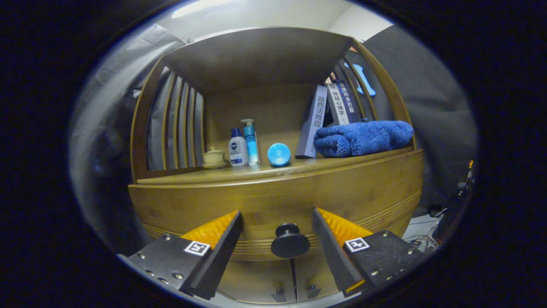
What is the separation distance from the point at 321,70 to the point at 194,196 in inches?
23.22

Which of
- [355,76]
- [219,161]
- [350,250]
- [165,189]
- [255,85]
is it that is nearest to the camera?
[350,250]

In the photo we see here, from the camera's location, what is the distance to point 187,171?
1.158 feet

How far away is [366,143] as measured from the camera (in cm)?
16.9

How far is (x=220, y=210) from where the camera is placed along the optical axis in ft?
0.487

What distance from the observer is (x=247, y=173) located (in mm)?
163

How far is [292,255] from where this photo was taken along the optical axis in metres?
0.107

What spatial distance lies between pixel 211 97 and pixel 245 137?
30.7cm

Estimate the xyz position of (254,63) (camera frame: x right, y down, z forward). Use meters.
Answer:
(-0.071, -0.364, 0.349)

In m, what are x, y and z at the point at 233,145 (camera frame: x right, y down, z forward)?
(-0.135, -0.053, 0.427)

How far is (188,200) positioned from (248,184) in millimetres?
88

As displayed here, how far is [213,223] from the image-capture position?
0.364 ft

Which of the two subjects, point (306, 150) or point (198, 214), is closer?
point (198, 214)

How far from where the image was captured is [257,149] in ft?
1.581

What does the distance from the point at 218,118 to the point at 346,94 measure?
493 millimetres

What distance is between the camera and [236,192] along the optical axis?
148 millimetres

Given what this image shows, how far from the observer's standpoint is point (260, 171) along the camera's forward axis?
0.164 metres

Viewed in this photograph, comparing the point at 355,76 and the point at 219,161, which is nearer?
the point at 355,76

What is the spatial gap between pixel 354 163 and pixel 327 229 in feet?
0.344

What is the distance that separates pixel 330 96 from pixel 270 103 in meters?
0.258

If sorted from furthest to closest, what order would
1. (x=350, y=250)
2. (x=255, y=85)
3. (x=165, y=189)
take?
(x=255, y=85)
(x=165, y=189)
(x=350, y=250)

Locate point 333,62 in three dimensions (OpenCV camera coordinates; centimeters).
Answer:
(20.3, -39.9, 35.0)

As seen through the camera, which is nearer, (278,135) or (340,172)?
(340,172)
